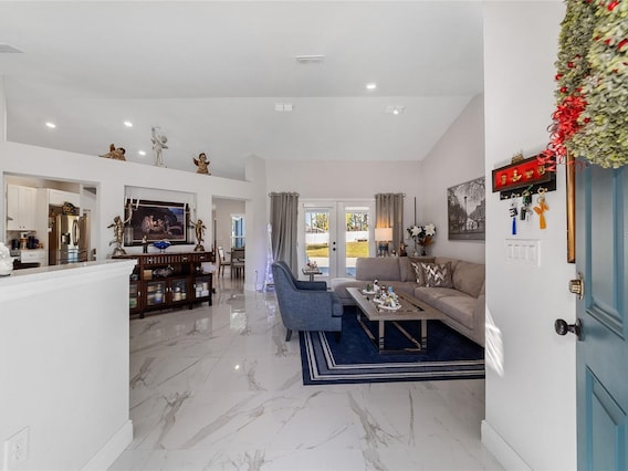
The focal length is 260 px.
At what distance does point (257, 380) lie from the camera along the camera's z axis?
234cm

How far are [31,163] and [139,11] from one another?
8.86 feet

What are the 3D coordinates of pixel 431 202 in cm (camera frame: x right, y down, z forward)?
(254, -71, 579)

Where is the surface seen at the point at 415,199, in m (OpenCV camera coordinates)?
(2.34, -0.84, 6.21)

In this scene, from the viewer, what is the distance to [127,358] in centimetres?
168

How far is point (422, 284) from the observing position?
4.72 metres

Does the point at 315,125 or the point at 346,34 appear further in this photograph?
the point at 315,125

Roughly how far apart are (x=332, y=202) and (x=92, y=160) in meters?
4.41

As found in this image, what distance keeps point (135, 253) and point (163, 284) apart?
2.23ft

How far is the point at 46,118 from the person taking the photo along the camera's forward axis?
4.45 meters

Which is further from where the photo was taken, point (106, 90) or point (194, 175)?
point (194, 175)

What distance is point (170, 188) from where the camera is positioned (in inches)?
182

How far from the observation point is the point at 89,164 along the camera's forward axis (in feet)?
12.5

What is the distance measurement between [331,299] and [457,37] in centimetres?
285

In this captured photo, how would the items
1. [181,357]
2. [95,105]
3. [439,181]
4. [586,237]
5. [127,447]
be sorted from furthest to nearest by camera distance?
[439,181] → [95,105] → [181,357] → [127,447] → [586,237]

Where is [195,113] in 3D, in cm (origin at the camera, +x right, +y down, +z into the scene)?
(-206, -211, 452)

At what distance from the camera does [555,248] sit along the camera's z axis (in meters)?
1.26

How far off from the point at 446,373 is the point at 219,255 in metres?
6.72

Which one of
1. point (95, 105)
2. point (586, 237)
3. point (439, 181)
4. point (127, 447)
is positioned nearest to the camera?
point (586, 237)

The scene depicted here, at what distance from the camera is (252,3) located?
6.75ft

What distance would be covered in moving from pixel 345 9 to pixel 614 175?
2181 mm

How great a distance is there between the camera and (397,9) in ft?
6.85
